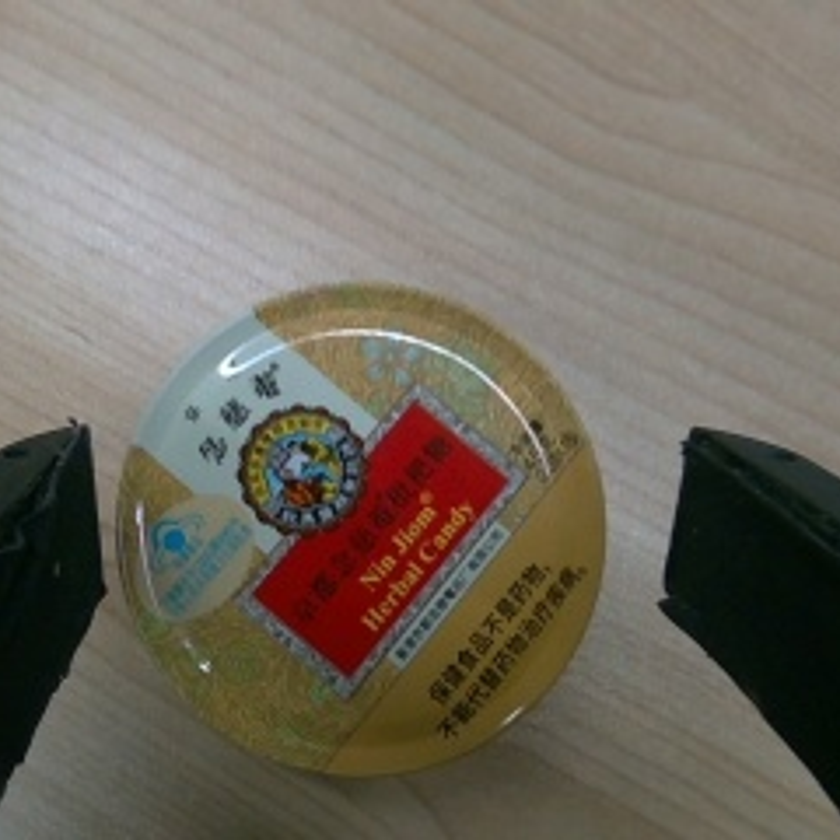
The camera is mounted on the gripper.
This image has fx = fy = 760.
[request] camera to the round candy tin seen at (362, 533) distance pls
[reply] 105 mm
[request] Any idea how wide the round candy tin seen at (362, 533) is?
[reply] 67 mm
